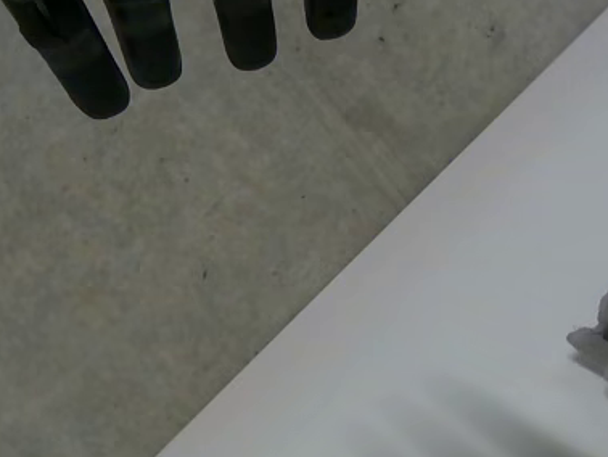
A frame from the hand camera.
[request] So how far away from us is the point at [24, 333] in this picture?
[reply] Looks like 0.612 meters.
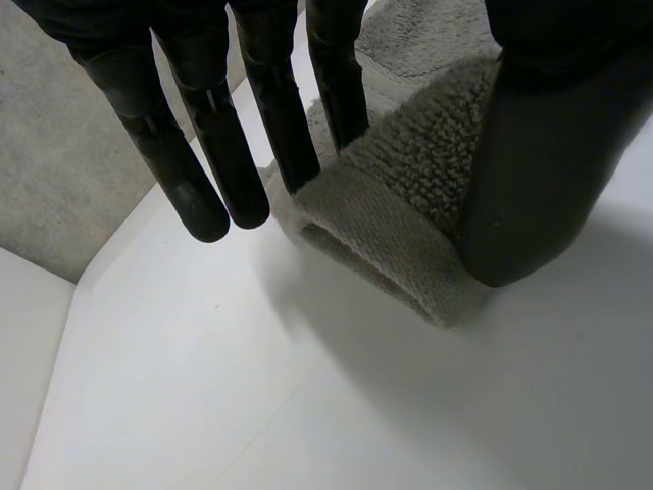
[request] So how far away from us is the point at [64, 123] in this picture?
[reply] Looks like 0.534 meters.
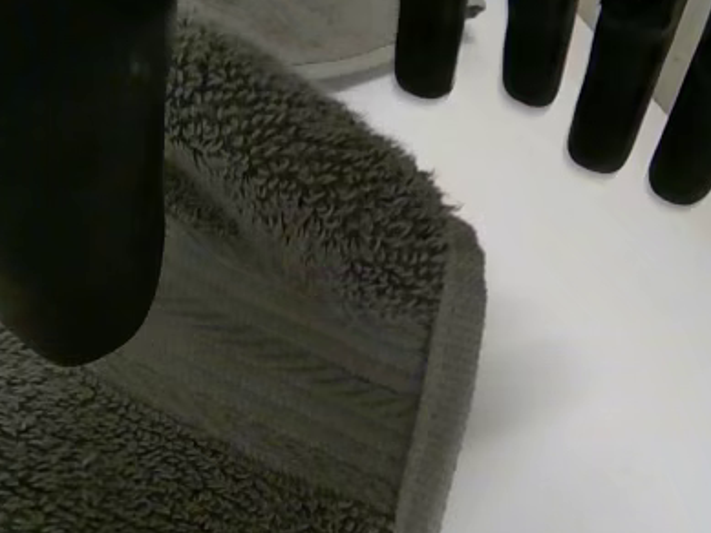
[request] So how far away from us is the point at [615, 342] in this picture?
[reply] Looks like 0.306 meters.
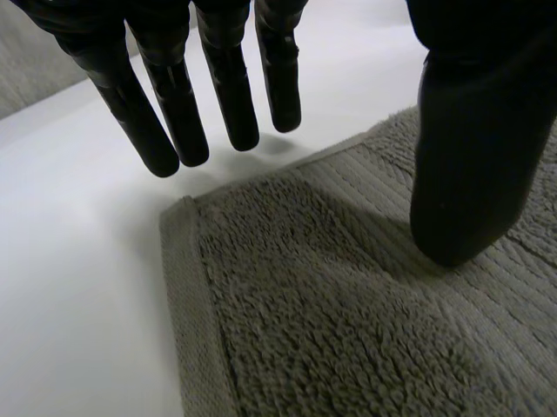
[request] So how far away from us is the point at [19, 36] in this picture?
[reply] Looks like 0.442 meters.
